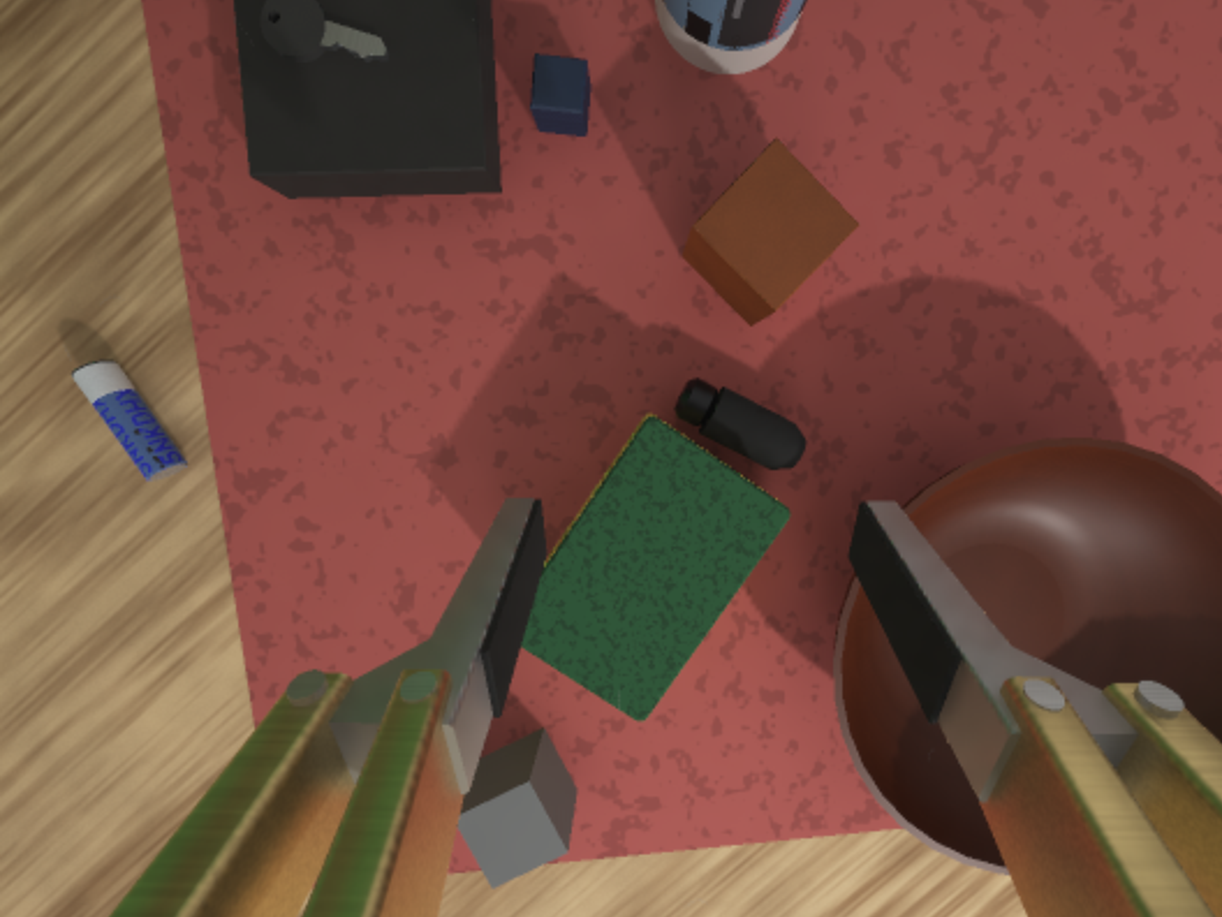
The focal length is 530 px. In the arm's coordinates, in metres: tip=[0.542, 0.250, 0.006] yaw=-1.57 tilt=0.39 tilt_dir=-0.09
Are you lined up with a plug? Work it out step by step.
Plug: pixel (741, 424)
Going straight down, the gripper lands at: (675, 479)
Offset right in the picture ~ 0.027 m
Offset up in the picture ~ 0.018 m
Picture right, in the arm's axes = (cos(yaw), sin(yaw)) = (cos(-1.57), sin(-1.57)) = (0.001, -1.000)
Picture up, in the arm's axes = (-sin(yaw), cos(yaw)) = (1.000, 0.001)
Move = offset right * picture right + offset up * picture up = 0.027 * (0.001, -1.000) + 0.018 * (1.000, 0.001) = (0.018, -0.027) m
Target = tip + move = (0.542, 0.250) + (0.018, -0.027) = (0.560, 0.223) m
Distance to move = sqrt(0.018**2 + (-0.027)**2) = 0.032 m
Lined up (within 0.02 m)? 0.032 >= 0.02, so no
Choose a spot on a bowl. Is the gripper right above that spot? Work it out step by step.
Bowl: pixel (1075, 598)
Going straight down, the gripper lands at: (675, 479)
Offset right in the picture ~ 0.180 m
Offset up in the picture ~ -0.059 m
Picture right, in the arm's axes = (cos(yaw), sin(yaw)) = (cos(-1.57), sin(-1.57)) = (0.001, -1.000)
Picture up, in the arm's axes = (-sin(yaw), cos(yaw)) = (1.000, 0.001)
Move = offset right * picture right + offset up * picture up = 0.180 * (0.001, -1.000) + (-0.059) * (1.000, 0.001) = (-0.059, -0.180) m
Target = tip + move = (0.542, 0.250) + (-0.059, -0.180) = (0.483, 0.070) m
Distance to move = sqrt((-0.059)**2 + (-0.180)**2) = 0.189 m
Lined up (within 0.02 m)? 0.189 >= 0.02, so no
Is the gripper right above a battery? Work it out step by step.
Battery: pixel (130, 420)
Going straight down, the gripper lands at: (675, 479)
Offset right in the picture ~ -0.215 m
Offset up in the picture ~ 0.019 m
Picture right, in the arm's axes = (cos(yaw), sin(yaw)) = (cos(-1.57), sin(-1.57)) = (0.001, -1.000)
Picture up, in the arm's axes = (-sin(yaw), cos(yaw)) = (1.000, 0.001)
Move = offset right * picture right + offset up * picture up = -0.215 * (0.001, -1.000) + 0.019 * (1.000, 0.001) = (0.019, 0.215) m
Target = tip + move = (0.542, 0.250) + (0.019, 0.215) = (0.561, 0.465) m
Distance to move = sqrt(0.019**2 + 0.215**2) = 0.216 m
Lined up (within 0.02 m)? 0.216 >= 0.02, so no
